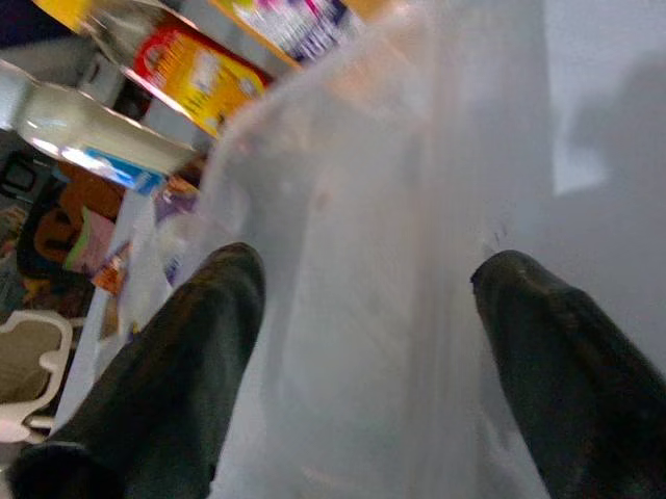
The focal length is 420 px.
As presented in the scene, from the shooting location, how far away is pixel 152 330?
0.07m

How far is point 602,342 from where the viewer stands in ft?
0.21

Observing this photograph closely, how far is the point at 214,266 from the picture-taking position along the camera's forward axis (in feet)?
0.29

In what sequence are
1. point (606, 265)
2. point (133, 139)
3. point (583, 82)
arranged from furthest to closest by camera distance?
1. point (133, 139)
2. point (583, 82)
3. point (606, 265)

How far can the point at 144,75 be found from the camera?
8.92 inches

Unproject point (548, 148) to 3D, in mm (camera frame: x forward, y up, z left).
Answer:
(117, 28, -61)

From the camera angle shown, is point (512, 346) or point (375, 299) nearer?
point (512, 346)

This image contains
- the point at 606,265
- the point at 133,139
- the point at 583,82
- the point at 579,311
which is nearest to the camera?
the point at 579,311

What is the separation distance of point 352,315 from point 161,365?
0.09m

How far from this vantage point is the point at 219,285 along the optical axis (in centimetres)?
7.9

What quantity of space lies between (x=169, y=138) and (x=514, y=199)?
0.27 m

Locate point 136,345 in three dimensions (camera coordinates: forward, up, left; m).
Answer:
(0.063, -0.015, 0.029)

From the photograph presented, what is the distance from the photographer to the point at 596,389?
6.0 cm

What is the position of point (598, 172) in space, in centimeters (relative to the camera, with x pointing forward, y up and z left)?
(10.4, 1.9, -6.7)

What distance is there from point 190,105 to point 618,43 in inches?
7.96

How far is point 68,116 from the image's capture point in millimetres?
265

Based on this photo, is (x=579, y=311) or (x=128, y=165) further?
(x=128, y=165)

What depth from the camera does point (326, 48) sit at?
166mm

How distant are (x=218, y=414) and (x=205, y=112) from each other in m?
0.21

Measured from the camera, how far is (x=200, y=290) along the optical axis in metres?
0.07

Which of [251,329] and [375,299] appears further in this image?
[375,299]

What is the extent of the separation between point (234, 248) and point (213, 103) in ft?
0.54
